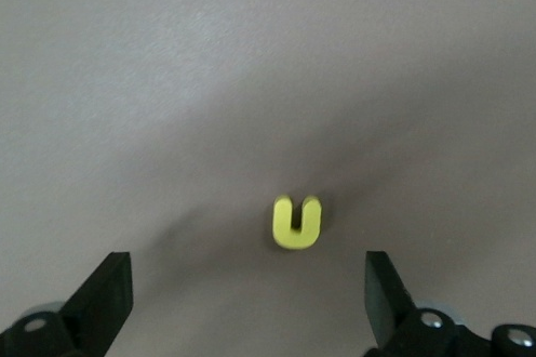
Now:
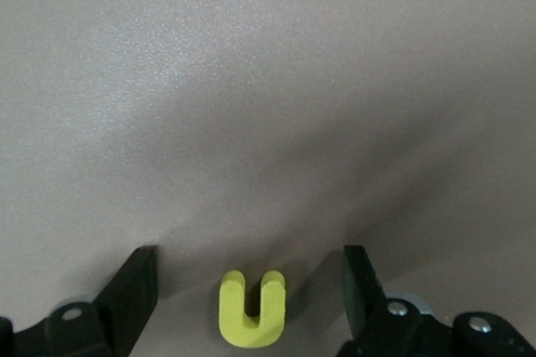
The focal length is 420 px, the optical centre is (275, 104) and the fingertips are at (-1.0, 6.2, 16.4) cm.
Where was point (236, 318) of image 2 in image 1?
[286, 226]
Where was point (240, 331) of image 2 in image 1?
[288, 236]
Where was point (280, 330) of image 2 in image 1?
[316, 236]
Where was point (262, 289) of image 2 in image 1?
[303, 208]
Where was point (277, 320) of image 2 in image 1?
[314, 229]
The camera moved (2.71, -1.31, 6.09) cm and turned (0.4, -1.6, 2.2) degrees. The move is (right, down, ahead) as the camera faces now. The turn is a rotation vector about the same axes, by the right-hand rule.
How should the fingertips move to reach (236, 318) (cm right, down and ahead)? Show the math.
Same point in image 1: (286, 226)
Lens distortion: small
Without the rotation = (286, 226) rotated by (-0.4, 1.6, -2.2) degrees = (303, 229)
Parallax in y = 229 − 318 = -89 px
Pixels from centre = 229 − 104 = 125 px
Depth = (focal length × move down − pixels from centre × move ahead) ÷ parallax = (420 × (-1.31) − 125 × 6.09) ÷ (-89) = (-550.2 − 761.25) ÷ (-89) = -1311.45 ÷ (-89) = 14.7 cm
Right of the camera = (x − centre x) × depth ÷ focal length = (236 − 275) × 14.7 ÷ 420 = -1.4 cm
Down from the camera = (y − centre y) × depth ÷ focal length = (318 − 104) × 14.7 ÷ 420 = 7.5 cm
Offset = (right, down, depth) − fingertips = (-1.4, 7.5, 14.7) − (-1.0, 6.2, 16.4) = (-0.4, 1.3, -1.7) cm
Between the fingers? maybe
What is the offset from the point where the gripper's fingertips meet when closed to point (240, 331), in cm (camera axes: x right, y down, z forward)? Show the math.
Same point in image 1: (288, 236)
Lens distortion: small
Without the rotation = (288, 236) rotated by (-0.4, 1.6, -2.2) degrees = (305, 239)
Parallax in y = 239 − 331 = -92 px
Pixels from centre = 239 − 104 = 135 px
Depth = (focal length × move down − pixels from centre × move ahead) ÷ parallax = (420 × (-1.31) − 135 × 6.09) ÷ (-92) = (-550.2 − 822.15) ÷ (-92) = -1372.35 ÷ (-92) = 14.9 cm
Right of the camera = (x − centre x) × depth ÷ focal length = (240 − 275) × 14.9 ÷ 420 = -1.2 cm
Down from the camera = (y − centre y) × depth ÷ focal length = (331 − 104) × 14.9 ÷ 420 = 8.1 cm
Offset = (right, down, depth) − fingertips = (-1.2, 8.1, 14.9) − (-1.0, 6.2, 16.4) = (-0.2, 1.9, -1.5) cm
Between the fingers? maybe
